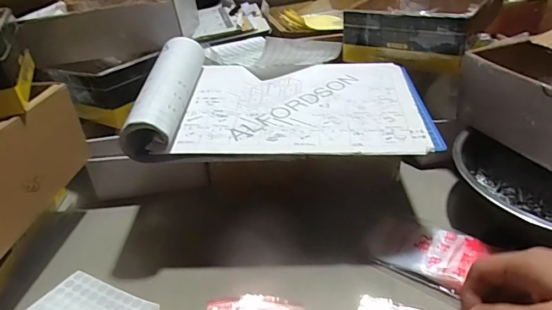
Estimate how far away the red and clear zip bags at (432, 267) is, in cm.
42.1
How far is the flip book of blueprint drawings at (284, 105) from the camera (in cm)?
47.3
